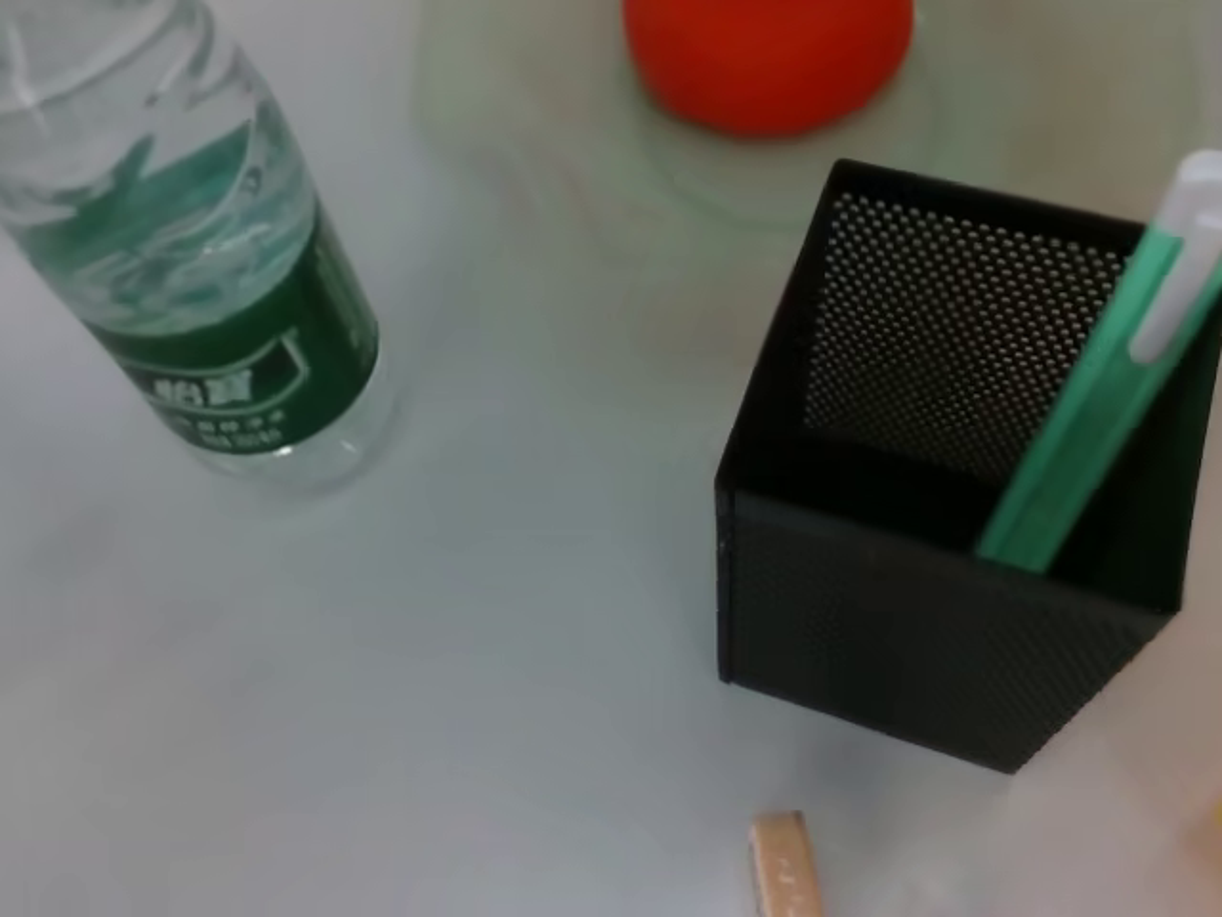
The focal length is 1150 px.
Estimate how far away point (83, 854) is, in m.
0.271
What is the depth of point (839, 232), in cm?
22.7
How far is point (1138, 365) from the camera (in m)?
0.200
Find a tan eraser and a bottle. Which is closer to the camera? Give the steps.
Tan eraser: at (783, 858), depth ≈ 25.6 cm
Bottle: at (159, 199), depth ≈ 21.7 cm
Compare the depths: 21.7 < 25.6
Closer: bottle
